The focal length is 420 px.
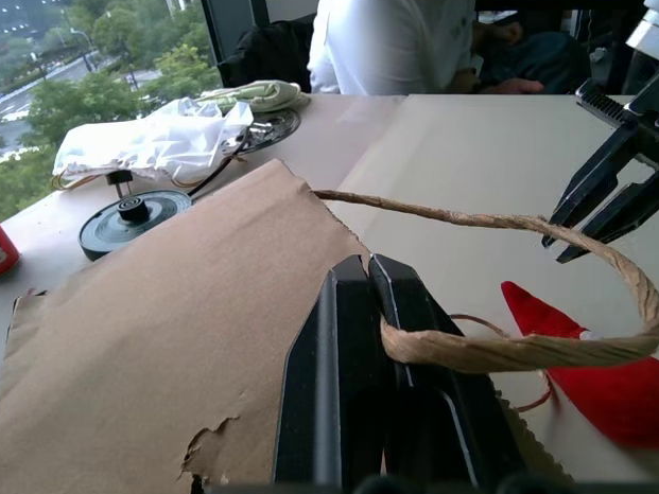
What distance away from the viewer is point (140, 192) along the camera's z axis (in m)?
0.549

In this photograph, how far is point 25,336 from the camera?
16.9 centimetres

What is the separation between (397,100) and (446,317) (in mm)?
683

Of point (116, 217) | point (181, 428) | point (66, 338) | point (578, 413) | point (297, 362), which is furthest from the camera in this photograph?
point (116, 217)

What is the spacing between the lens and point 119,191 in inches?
21.36

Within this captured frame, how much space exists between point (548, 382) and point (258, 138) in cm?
53.5

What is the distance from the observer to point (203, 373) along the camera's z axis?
0.112m

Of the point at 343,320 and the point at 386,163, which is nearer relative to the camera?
the point at 343,320

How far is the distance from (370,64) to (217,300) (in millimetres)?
790

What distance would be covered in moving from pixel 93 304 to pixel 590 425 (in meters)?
0.251

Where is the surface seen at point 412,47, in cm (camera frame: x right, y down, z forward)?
(16.1, -38.9, 80.9)

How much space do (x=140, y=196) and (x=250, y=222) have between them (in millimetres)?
397

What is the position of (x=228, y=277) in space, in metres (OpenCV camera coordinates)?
(-0.033, 0.010, 0.138)

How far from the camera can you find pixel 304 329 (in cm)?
7.1

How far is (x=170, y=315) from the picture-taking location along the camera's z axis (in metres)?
0.134

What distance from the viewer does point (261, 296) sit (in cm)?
12.6

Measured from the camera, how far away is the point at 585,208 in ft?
0.718

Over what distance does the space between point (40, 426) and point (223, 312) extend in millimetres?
63

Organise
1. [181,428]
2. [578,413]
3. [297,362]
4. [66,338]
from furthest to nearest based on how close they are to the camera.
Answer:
[578,413], [66,338], [181,428], [297,362]

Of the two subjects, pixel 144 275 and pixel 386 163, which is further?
pixel 386 163

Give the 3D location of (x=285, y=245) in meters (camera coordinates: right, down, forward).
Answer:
(-0.014, 0.000, 0.140)

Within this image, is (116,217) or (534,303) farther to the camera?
(116,217)

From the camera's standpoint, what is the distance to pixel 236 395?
103 mm
